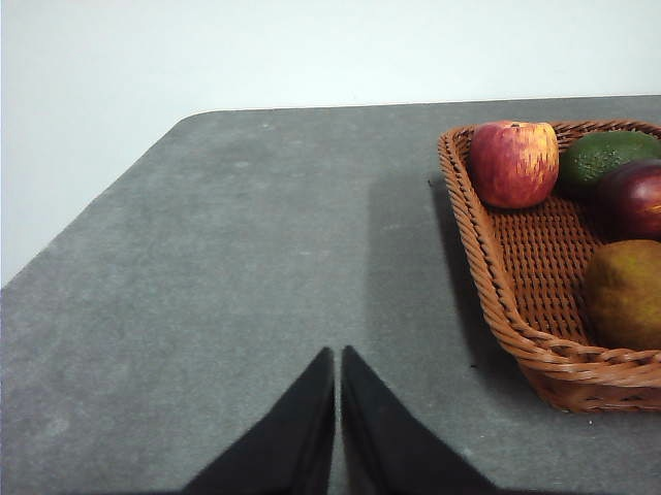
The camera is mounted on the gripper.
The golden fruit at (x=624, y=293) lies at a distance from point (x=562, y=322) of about 43 millimeters.
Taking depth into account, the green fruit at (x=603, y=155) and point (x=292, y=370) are 289 millimeters apart.
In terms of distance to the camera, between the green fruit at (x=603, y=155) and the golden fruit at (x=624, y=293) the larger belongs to the green fruit.
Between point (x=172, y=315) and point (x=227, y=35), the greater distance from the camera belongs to point (x=227, y=35).
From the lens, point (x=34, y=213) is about 811 millimeters away.
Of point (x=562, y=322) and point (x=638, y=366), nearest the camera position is point (x=638, y=366).
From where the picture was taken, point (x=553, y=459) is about 220 millimeters away.
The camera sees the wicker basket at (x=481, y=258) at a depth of 252 millimeters.
